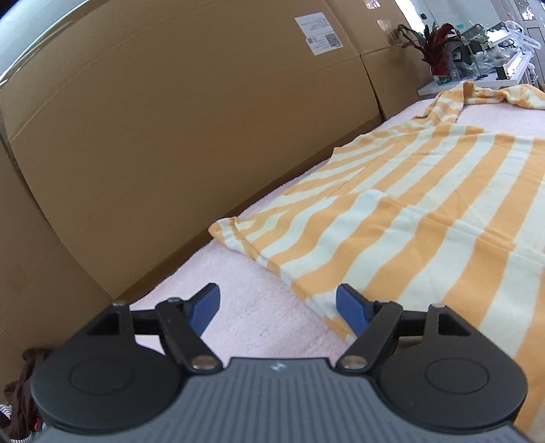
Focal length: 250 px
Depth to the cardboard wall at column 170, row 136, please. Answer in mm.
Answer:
346 mm
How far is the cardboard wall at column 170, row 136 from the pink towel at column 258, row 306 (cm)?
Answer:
28.9 cm
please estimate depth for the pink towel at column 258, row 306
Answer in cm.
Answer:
21.3 cm
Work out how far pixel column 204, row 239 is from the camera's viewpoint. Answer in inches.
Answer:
16.5 in
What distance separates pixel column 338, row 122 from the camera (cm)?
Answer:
46.2 cm
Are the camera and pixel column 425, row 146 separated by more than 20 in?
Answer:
no
